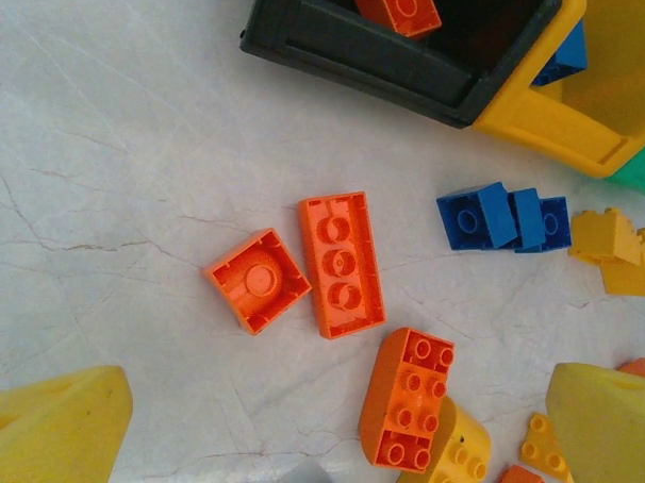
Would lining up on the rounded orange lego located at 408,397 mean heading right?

Yep.

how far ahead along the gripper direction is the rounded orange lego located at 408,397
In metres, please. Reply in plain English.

For the fingertips to be even with the rounded orange lego located at 408,397, the arm must advance 0.074 meters.

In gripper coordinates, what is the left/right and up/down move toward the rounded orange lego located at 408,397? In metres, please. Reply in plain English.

Aligning the claw with the rounded orange lego located at 408,397 in the gripper frame takes 0.034 meters right and 0.085 meters down.

